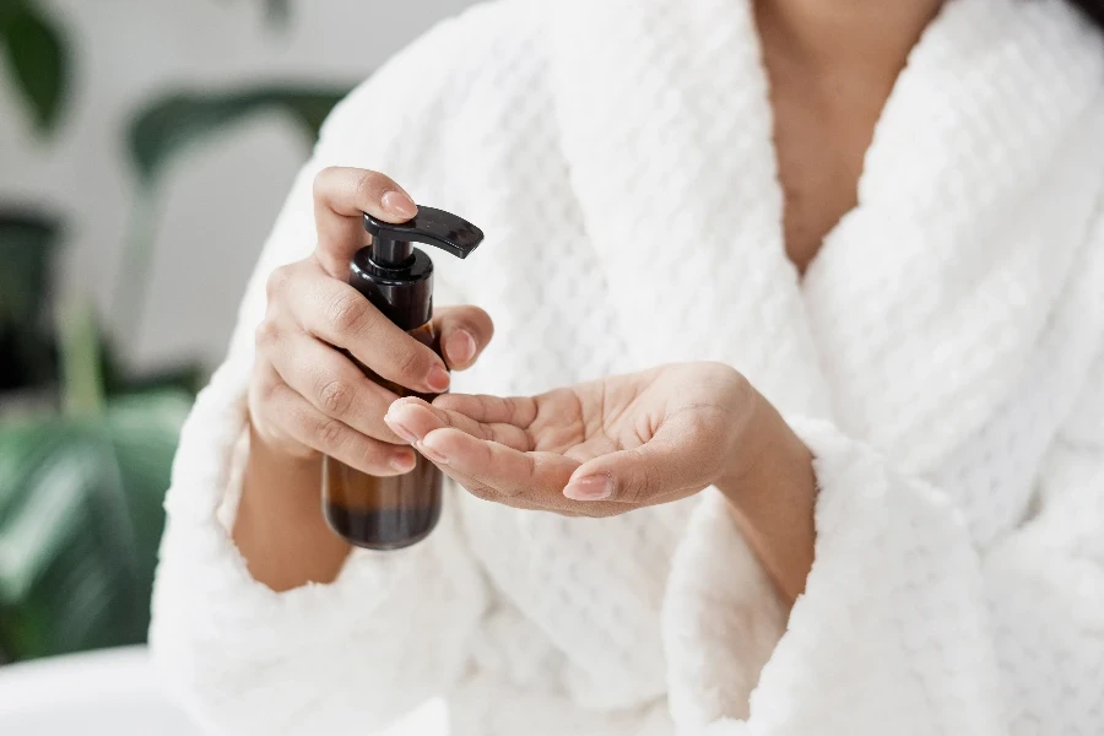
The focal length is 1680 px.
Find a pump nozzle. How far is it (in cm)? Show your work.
Pixel: (421, 232)
Edges: (372, 241), (482, 231)
Apparent size = sqrt((482 - 372)^2 + (241 - 231)^2) = 110 px
Real size ≈ 4.5 cm
Distance from the camera = focal length * real size / apparent size = 1680 * 4.5 / 110 = 68.7 cm
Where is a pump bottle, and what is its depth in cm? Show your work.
Pixel: (411, 313)
Edges: (374, 548), (418, 207)
Apparent size = sqrt((418 - 374)^2 + (548 - 207)^2) = 344 px
Real size ≈ 14.9 cm
Distance from the camera = focal length * real size / apparent size = 1680 * 14.9 / 344 = 72.8 cm
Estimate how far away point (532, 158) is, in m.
0.916
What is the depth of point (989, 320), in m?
0.908
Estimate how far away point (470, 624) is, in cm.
92.0
